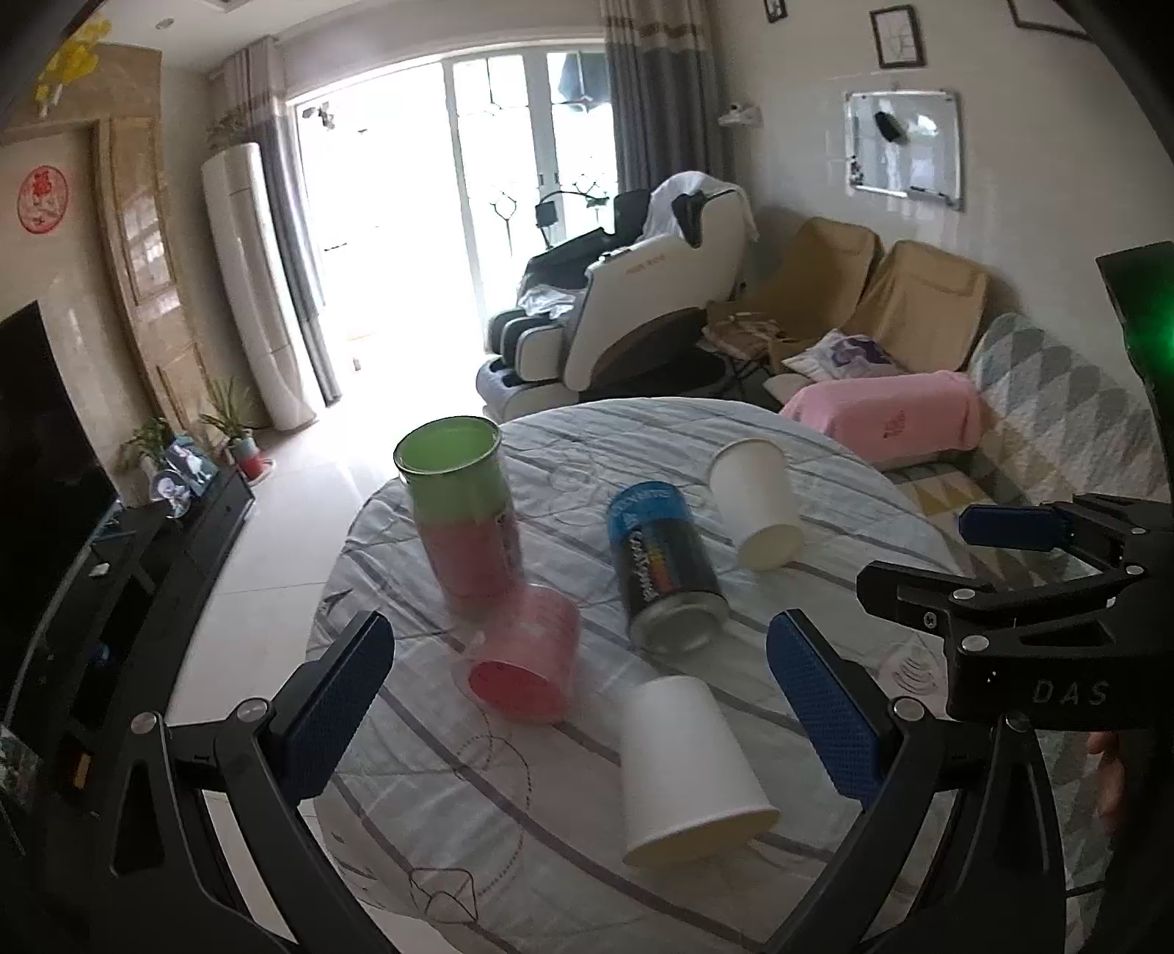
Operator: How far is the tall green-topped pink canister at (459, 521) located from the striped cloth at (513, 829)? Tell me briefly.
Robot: Around 18.1 cm, point to point.
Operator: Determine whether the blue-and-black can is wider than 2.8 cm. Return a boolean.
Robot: true
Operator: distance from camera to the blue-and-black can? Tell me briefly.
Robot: Looks like 26.1 cm.
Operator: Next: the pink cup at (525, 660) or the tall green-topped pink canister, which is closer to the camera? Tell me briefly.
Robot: The pink cup, I think.
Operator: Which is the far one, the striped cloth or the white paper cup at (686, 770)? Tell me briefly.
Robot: Looks like the striped cloth.
